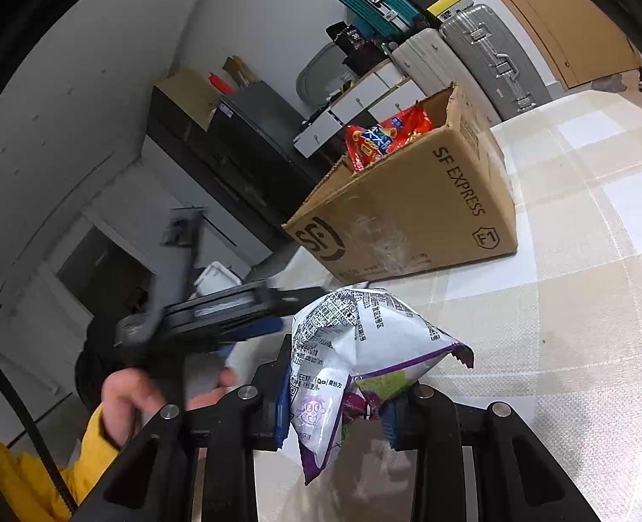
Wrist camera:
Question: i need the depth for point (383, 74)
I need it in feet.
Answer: 4.2 ft.

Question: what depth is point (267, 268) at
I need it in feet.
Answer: 10.5 ft.

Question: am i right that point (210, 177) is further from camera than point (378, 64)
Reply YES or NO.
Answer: YES.

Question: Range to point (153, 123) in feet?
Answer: 8.1 ft.

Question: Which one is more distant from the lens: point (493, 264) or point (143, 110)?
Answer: Point (143, 110).

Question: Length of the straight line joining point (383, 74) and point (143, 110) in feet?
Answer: 9.3 ft.

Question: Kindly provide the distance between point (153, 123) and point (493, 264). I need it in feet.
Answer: 12.0 ft.

